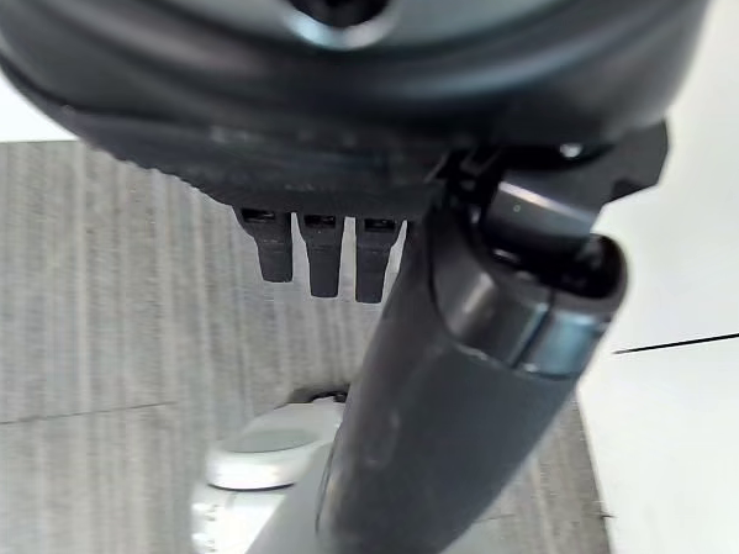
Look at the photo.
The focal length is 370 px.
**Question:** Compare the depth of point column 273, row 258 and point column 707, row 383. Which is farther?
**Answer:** Point column 707, row 383.

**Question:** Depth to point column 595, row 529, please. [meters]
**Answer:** ~0.601 m.

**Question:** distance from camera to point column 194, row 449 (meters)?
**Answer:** ~0.566 m.

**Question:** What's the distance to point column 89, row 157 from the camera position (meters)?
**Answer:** ~0.652 m.

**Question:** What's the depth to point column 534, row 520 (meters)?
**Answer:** ~0.597 m.

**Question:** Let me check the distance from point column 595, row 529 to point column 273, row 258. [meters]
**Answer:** ~0.756 m.

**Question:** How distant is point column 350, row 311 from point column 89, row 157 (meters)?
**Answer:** ~0.507 m.

